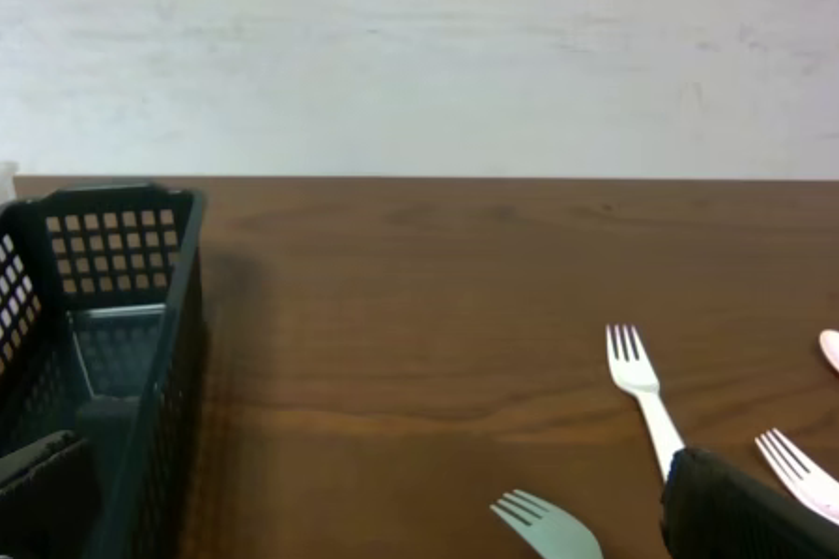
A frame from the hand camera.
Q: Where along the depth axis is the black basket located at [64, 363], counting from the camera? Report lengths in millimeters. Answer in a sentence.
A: I'd estimate 376 mm.
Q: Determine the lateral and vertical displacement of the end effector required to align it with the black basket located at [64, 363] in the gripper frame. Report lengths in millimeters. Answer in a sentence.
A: The in-plane displacement from the gripper axis to the black basket located at [64, 363] amounts to 196 mm left and 140 mm down.
